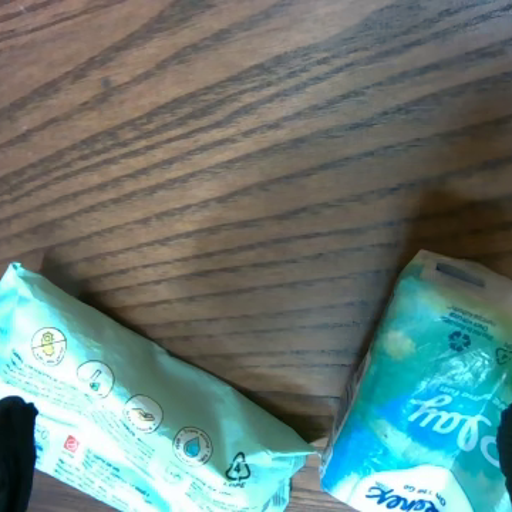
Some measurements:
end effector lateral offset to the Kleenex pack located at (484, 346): right by 0.046 m
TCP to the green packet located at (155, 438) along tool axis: 0.037 m
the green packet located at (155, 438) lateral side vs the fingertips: left
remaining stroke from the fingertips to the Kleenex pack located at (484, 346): 0.013 m
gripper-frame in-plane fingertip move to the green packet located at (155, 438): left by 0.039 m; down by 0.043 m
